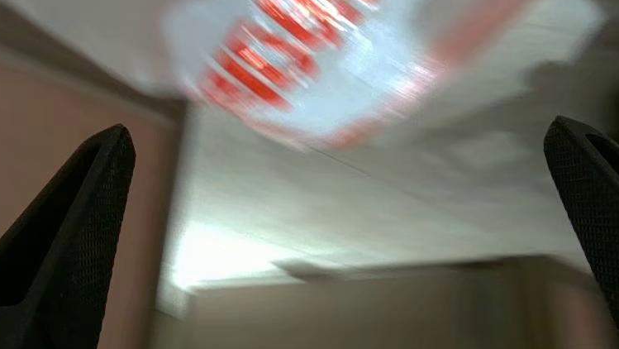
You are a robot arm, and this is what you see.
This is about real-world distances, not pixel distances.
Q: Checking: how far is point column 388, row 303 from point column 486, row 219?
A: 31.0 cm
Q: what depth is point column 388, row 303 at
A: 101.5 cm
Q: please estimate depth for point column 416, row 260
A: 98.1 cm
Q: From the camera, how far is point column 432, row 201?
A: 72.6 cm
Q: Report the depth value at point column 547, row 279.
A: 91.2 cm
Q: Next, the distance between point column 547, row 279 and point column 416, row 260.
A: 21.6 cm
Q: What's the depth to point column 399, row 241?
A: 88.7 cm
